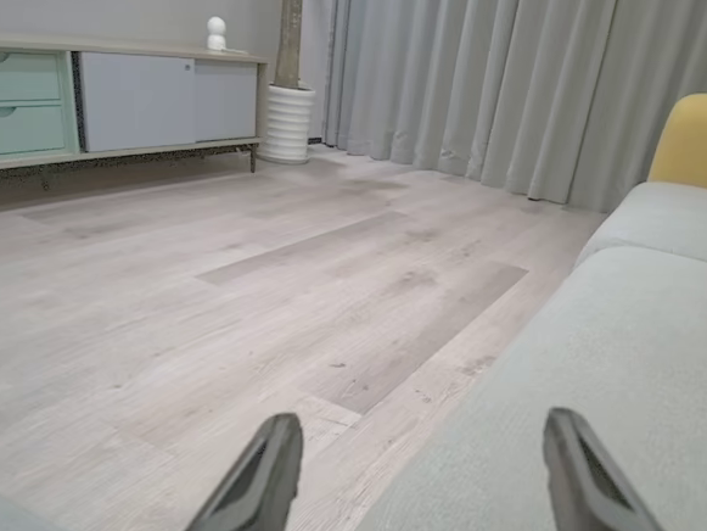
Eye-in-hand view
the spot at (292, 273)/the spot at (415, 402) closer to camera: the spot at (415, 402)
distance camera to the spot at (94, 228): 2.01 m
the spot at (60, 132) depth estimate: 2.13 m
